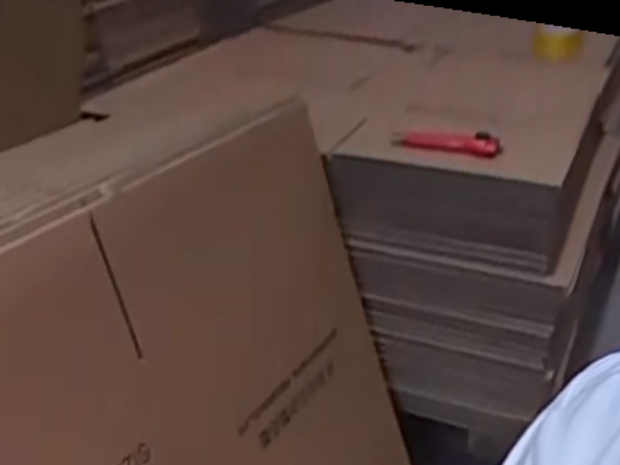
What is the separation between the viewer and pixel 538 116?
1.15 m

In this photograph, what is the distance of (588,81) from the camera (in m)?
1.28

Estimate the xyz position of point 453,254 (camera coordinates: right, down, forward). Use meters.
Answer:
(0.198, 0.031, 1.191)

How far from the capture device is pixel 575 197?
1157mm

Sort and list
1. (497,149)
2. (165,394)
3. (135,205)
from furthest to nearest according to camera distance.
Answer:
(165,394) → (497,149) → (135,205)

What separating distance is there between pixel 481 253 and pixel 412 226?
0.12 m

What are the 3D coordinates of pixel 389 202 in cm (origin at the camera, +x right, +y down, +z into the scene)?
(10.5, -3.9, 114.3)

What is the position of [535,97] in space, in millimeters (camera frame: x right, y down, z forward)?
(304, -182, 1157)

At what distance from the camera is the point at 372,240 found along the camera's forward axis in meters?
1.13

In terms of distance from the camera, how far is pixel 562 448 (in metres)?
0.24

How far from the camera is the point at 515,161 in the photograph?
1131 millimetres

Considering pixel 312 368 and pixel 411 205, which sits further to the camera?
pixel 411 205

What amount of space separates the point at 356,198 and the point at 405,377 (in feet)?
0.86

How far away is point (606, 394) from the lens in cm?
24.1

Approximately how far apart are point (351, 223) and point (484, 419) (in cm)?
36.3

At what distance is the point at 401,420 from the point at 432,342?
4.81 inches

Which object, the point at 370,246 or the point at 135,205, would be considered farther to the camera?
the point at 370,246

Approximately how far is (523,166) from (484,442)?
40.6 cm

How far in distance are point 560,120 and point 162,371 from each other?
0.73 meters

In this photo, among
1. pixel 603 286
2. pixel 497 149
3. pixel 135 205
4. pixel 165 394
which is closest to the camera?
pixel 135 205

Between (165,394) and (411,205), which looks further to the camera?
(165,394)

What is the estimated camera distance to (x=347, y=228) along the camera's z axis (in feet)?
3.65

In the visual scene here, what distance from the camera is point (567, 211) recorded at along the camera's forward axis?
1.15m
